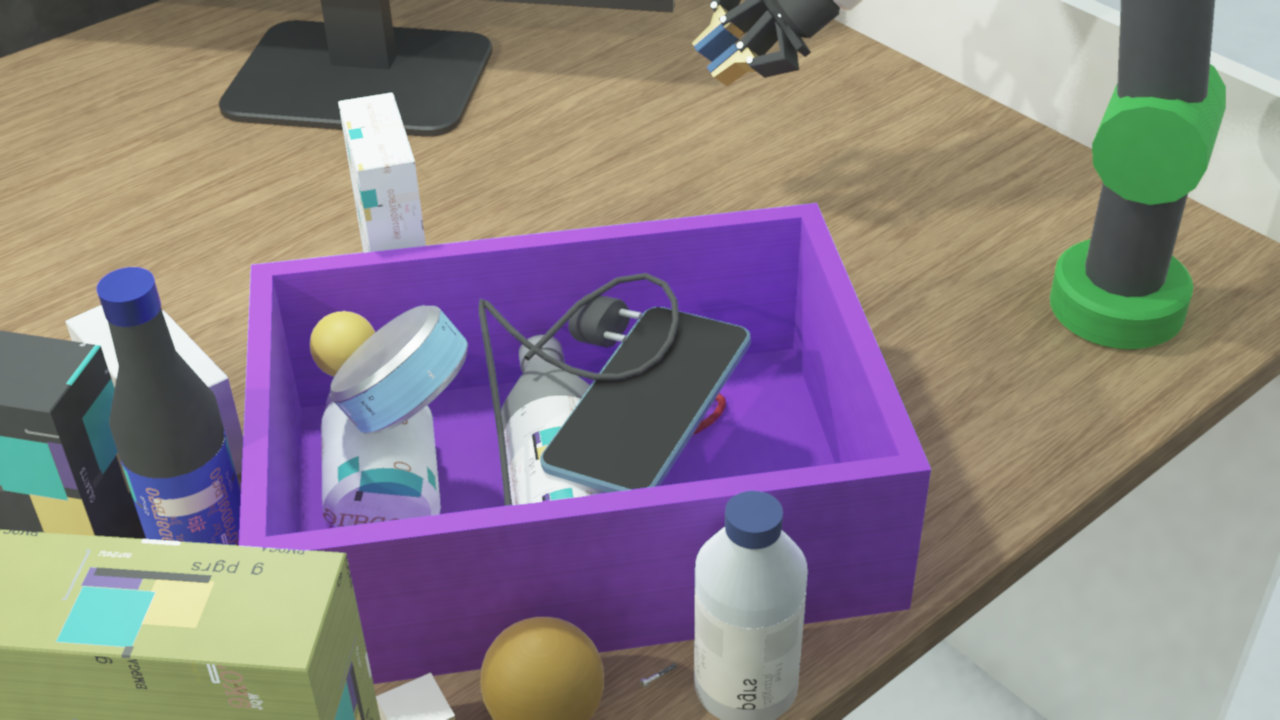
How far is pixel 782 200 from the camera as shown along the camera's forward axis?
4.172 feet

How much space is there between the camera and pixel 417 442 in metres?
0.972

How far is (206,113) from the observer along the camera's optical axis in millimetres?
1386

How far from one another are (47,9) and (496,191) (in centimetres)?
51.5

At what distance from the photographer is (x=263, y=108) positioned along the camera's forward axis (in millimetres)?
1372

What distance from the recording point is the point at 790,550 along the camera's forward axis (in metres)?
0.829

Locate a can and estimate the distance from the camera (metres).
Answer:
[399, 370], 0.908 metres

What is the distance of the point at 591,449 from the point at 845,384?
17.0 centimetres

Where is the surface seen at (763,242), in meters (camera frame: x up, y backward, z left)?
(0.080, -1.059, -0.084)

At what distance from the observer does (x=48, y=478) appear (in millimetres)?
901

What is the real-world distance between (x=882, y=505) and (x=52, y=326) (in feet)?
2.136

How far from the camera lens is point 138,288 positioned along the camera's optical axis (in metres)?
0.823

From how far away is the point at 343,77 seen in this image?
55.51 inches

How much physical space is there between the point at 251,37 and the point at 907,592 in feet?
2.912

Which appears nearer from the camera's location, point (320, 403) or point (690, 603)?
point (690, 603)

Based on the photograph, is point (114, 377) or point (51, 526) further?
point (114, 377)

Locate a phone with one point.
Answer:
(646, 405)

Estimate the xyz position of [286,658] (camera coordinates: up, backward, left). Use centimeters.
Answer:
(-11.2, -58.4, 13.2)
